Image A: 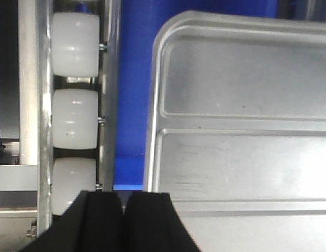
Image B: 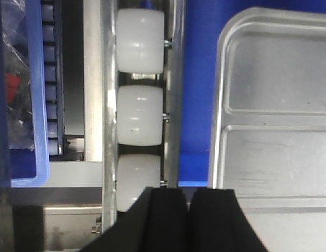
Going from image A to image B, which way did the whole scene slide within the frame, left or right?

Right

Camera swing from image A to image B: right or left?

Left

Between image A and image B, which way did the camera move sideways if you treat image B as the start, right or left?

Right

